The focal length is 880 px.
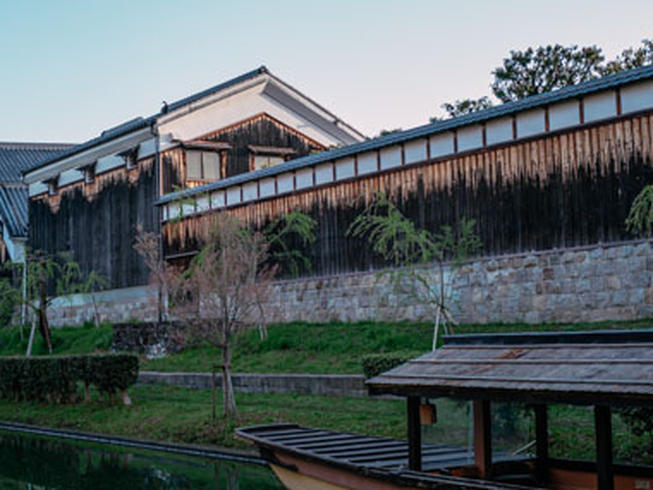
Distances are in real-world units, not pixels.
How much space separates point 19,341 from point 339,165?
52.1 ft

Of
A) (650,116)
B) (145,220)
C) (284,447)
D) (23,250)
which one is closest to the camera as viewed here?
(284,447)

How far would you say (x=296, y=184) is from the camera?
24.6 metres

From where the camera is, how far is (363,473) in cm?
1094

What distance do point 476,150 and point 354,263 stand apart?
4393mm

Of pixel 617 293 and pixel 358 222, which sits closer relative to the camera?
pixel 617 293

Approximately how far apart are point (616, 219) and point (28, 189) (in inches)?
1092

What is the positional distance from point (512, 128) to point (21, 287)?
74.2ft

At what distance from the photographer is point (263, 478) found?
14.6 metres

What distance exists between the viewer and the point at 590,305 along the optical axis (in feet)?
59.8

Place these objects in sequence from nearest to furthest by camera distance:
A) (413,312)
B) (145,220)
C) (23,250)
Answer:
(413,312)
(145,220)
(23,250)

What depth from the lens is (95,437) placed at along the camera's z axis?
19134mm

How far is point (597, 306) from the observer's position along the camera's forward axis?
18.1 metres

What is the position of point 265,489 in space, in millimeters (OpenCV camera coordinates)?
(-973, 3870, 13777)

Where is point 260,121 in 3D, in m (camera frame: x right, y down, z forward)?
(-2.38, -4.36, 31.16)

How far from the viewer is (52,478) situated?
1520cm

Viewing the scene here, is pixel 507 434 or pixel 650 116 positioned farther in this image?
pixel 650 116

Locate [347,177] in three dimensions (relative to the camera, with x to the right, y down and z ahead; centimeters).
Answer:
(52, -174, 2329)

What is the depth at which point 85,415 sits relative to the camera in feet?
67.4

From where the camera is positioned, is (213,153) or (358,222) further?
(213,153)

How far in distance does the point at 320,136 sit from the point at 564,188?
591 inches

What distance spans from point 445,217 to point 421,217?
670 mm

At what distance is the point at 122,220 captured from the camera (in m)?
30.4
